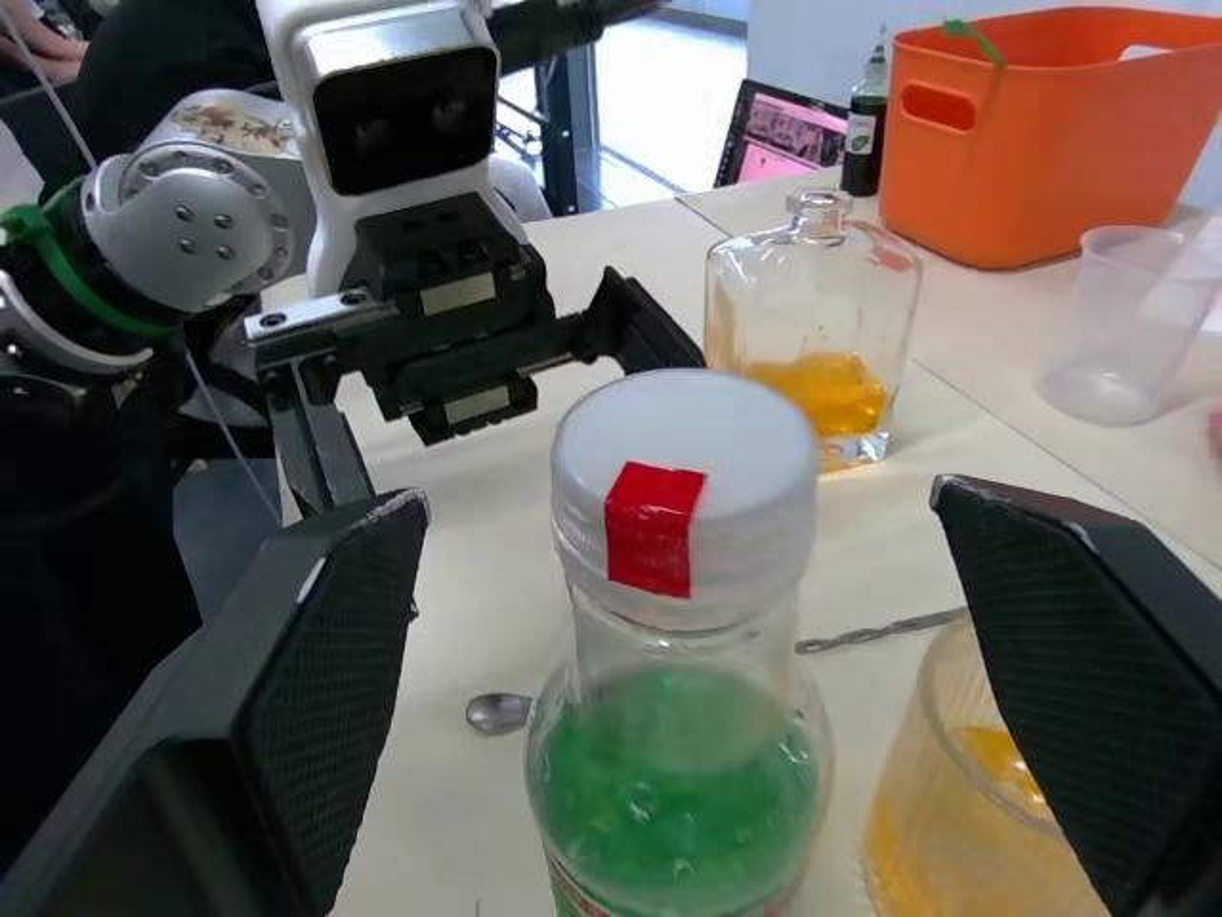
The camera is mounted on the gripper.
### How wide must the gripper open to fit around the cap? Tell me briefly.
Probably around 1.3 in.

